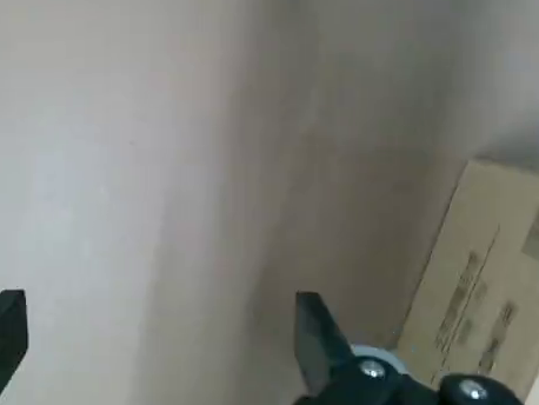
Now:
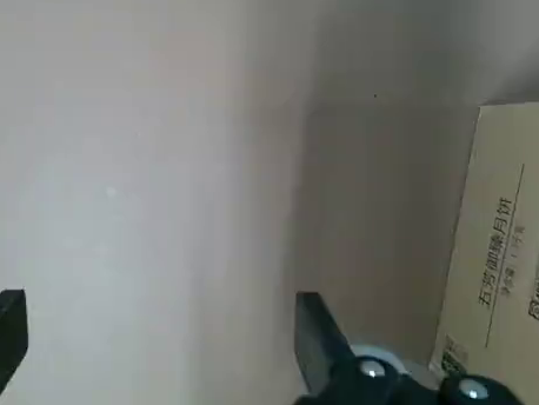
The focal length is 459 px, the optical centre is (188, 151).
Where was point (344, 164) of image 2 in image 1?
[331, 196]
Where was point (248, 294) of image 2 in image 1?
[220, 306]
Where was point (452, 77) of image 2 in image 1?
[447, 128]
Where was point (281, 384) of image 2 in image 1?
[238, 392]
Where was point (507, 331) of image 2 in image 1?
hidden
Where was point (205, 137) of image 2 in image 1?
[202, 150]
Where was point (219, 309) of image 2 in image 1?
[190, 315]
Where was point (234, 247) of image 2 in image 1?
[214, 260]
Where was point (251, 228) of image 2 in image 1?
[232, 244]
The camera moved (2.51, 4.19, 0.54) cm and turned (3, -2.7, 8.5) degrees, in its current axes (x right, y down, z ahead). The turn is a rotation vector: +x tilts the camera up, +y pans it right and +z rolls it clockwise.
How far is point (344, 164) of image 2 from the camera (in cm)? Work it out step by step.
Same point in image 1: (331, 196)
Lens distortion: small
With the camera's turn undone = (331, 196) rotated by (-3, 2.7, -8.5) degrees = (363, 197)
Parallax in y = 197 - 164 = 33 px
Pixels from centre = 197 - 151 = 46 px
Depth = (focal length × move down - pixels from centre × move ahead) / parallax = (459 × 4.19 - 46 × 0.54) / 33 = (1923.21 - 24.84) / 33 = 1898.37 / 33 = 57.5 cm
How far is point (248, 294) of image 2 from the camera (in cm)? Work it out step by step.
Same point in image 1: (220, 306)
Lens distortion: small
With the camera's turn undone = (220, 306) rotated by (-3, 2.7, -8.5) degrees = (268, 326)
Parallax in y = 326 - 294 = 32 px
Pixels from centre = 326 - 151 = 175 px
Depth = (focal length × move down - pixels from centre × move ahead) / parallax = (459 × 4.19 - 175 × 0.54) / 32 = (1923.21 - 94.5) / 32 = 1828.71 / 32 = 57.1 cm
